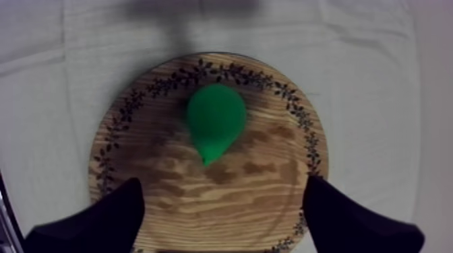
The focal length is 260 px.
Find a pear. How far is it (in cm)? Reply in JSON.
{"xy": [216, 121], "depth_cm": 25.1}
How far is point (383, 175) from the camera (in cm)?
38.7
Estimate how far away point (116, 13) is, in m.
0.257
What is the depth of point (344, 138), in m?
0.355
